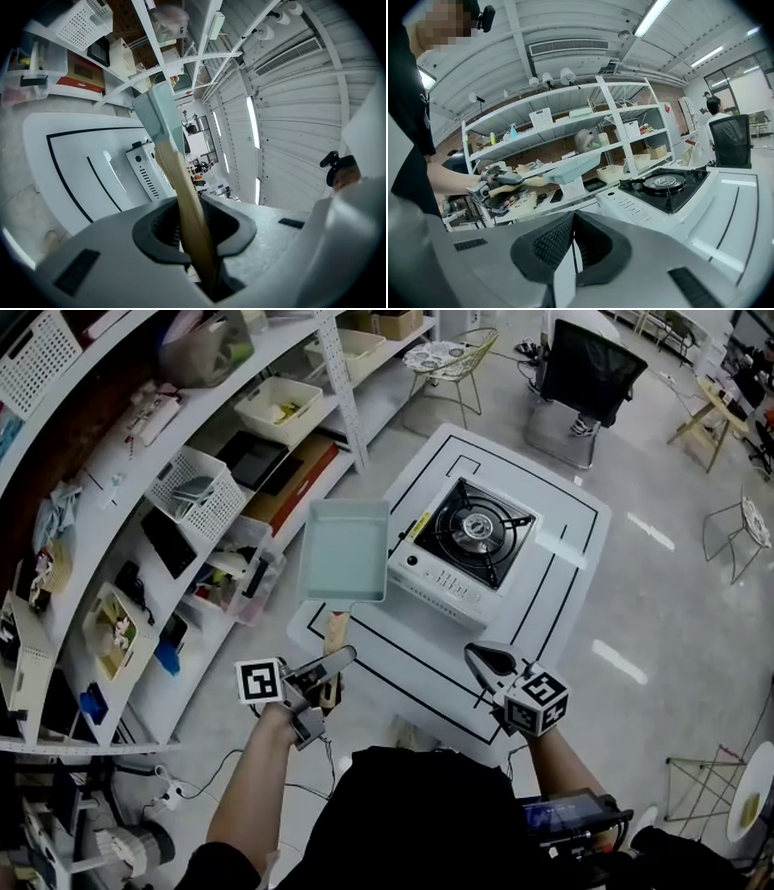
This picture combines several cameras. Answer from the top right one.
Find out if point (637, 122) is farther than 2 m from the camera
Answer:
no
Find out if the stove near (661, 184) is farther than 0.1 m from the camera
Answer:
yes
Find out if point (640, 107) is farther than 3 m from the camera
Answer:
no
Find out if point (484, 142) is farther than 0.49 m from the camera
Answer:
yes
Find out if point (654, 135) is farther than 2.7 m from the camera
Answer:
no
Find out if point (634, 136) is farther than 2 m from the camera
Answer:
no
